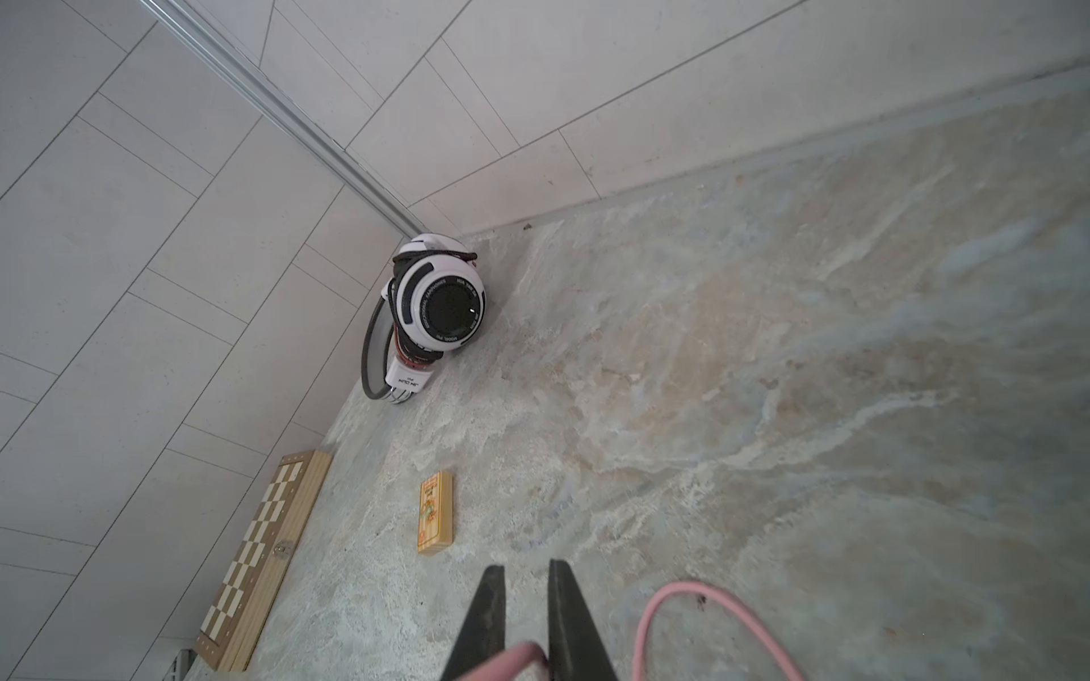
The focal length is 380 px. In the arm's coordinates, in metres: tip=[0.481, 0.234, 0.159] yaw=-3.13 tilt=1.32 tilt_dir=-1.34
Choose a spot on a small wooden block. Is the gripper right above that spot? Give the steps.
Small wooden block: pixel (437, 490)
Going straight down, the gripper lands at: (708, 662)
Offset right in the image ≈ -0.186 m
Offset up in the image ≈ 0.130 m
Image right, in the arm's axes = (cos(yaw), sin(yaw)) = (cos(-3.13), sin(-3.13)) = (-1.000, -0.012)
Image up, in the arm's axes = (-sin(yaw), cos(yaw)) = (0.012, -1.000)
Move = offset right × image right + offset up × image up = -0.186 × (-1.000, -0.012) + 0.130 × (0.012, -1.000) = (0.188, -0.128) m
Goal = tip + move = (0.481, 0.234) + (0.188, -0.128) = (0.669, 0.106) m
Length of the move = √(0.188² + (-0.128)²) = 0.227 m
Lined up (within 0.02 m)? 0.227 ≥ 0.02, so no
